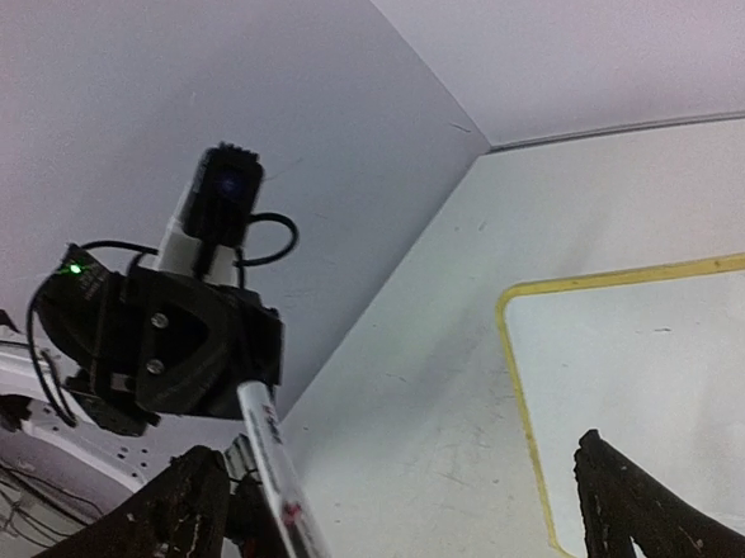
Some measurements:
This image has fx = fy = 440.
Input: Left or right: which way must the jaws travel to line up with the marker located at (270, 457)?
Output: Left.
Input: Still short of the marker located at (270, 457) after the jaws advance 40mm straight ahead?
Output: No.
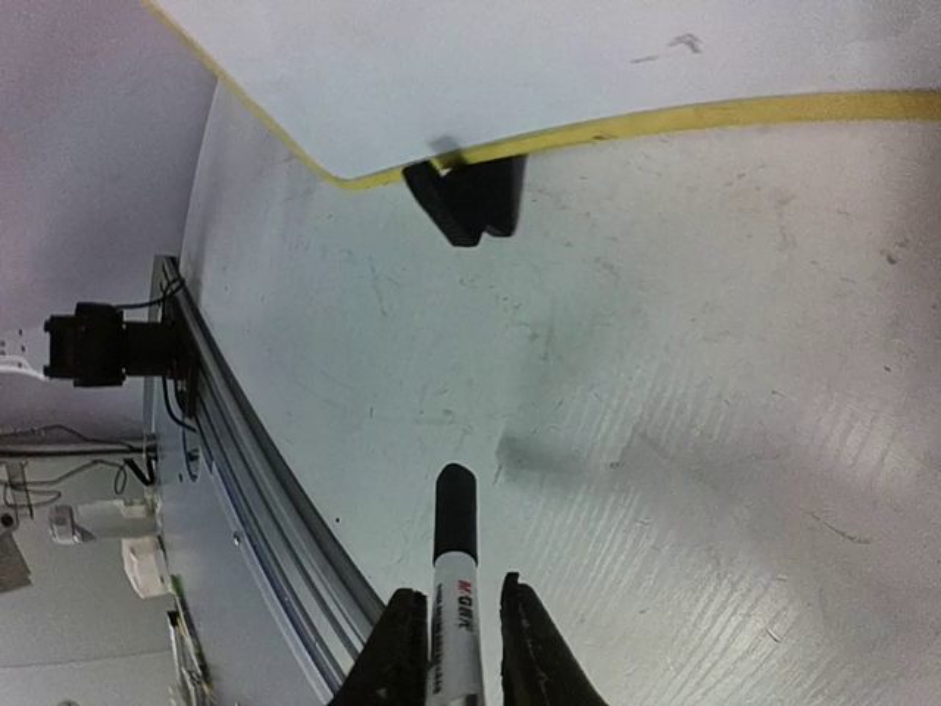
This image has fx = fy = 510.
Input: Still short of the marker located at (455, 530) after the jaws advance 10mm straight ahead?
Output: Yes.
